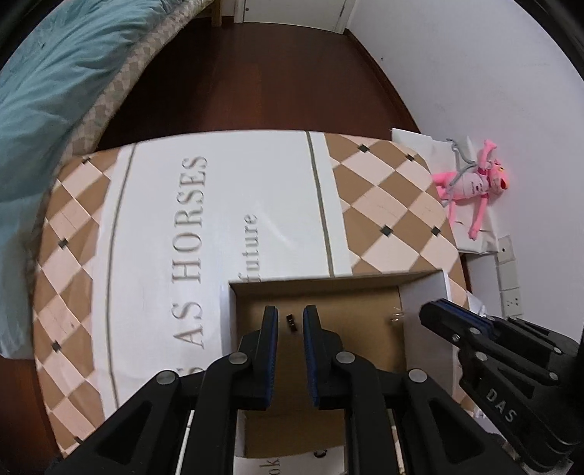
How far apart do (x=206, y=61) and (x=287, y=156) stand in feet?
4.17

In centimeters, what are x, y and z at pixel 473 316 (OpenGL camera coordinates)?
(12.8, -5.2, -12.2)

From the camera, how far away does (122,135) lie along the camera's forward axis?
740mm

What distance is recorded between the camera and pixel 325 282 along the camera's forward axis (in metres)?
0.16

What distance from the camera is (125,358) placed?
0.16 metres

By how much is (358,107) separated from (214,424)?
127.1 centimetres

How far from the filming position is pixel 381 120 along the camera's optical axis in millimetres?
1033

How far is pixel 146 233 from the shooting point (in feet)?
0.66

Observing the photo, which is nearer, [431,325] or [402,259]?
[431,325]

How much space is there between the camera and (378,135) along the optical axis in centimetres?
98.4

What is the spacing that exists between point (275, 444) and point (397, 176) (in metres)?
0.34

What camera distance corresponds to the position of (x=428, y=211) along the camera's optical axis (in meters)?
0.28

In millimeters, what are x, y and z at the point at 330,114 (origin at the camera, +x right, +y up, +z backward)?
(177, 564, -969)

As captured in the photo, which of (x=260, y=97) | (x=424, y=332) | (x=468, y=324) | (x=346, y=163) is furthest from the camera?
(x=260, y=97)

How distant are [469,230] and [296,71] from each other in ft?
3.74

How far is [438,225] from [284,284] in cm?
23.6

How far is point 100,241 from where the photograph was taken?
7.42 inches

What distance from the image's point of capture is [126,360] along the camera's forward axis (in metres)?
0.16

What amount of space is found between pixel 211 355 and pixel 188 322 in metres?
0.04

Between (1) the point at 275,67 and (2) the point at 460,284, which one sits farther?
(1) the point at 275,67

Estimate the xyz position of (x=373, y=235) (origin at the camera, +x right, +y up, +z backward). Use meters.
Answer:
(0.089, 0.003, -0.247)

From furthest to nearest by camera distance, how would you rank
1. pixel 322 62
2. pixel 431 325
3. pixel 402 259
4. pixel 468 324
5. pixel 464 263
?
pixel 322 62
pixel 464 263
pixel 402 259
pixel 431 325
pixel 468 324

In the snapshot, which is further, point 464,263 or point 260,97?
point 260,97
